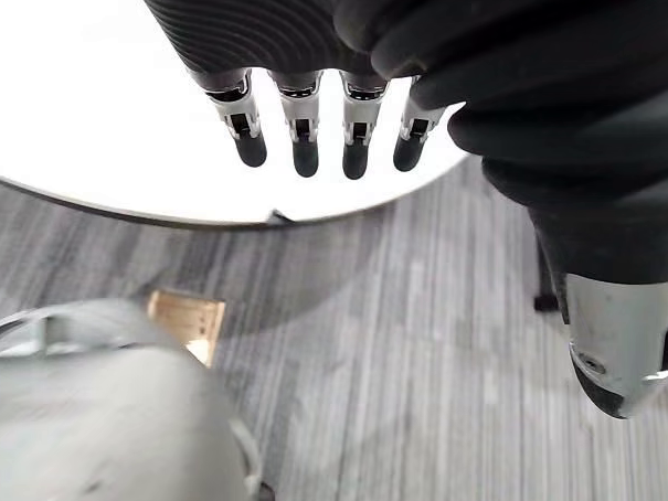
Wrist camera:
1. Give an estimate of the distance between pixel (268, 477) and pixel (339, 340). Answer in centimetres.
26.5
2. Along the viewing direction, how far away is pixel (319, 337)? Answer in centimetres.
67.6
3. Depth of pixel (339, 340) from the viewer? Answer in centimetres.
68.5
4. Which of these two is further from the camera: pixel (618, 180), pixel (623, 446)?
pixel (623, 446)
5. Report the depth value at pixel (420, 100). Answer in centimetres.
7.2
